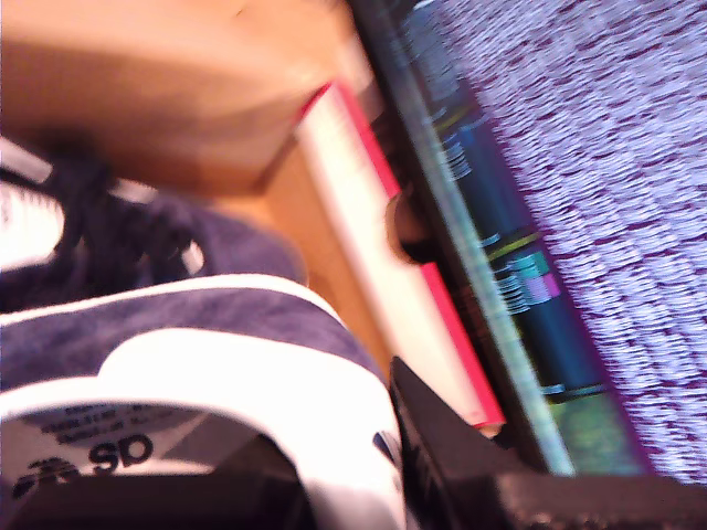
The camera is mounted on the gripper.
How far away does the spot at (538,368) sit from the point where this was shot? No need to be exact. Reply in plain English.
Answer: Approximately 10 in.
Estimate the camera's range to the spot at (485,330). No need to be exact. Reply in plain English.
Answer: 10 in or so.
Quick one: depth of the spot at (652,63)? No need to be exact. Reply in plain English.
Answer: It's about 8 in away.
Estimate the camera's range to the spot at (664,82). No need to be exact. Reply in plain English.
Answer: That's 8 in.
I'd like the distance from the camera to the spot at (478,119). No need to be exact. Reply in plain English.
Answer: I'd estimate 10 in.
What distance is the spot at (552,327) from the camera at? No need to be exact. Reply in plain English.
Answer: 9 in.
Checking: how far is the spot at (521,145) from my camera right now? No need to be exact. Reply in plain English.
Answer: Maybe 10 in.
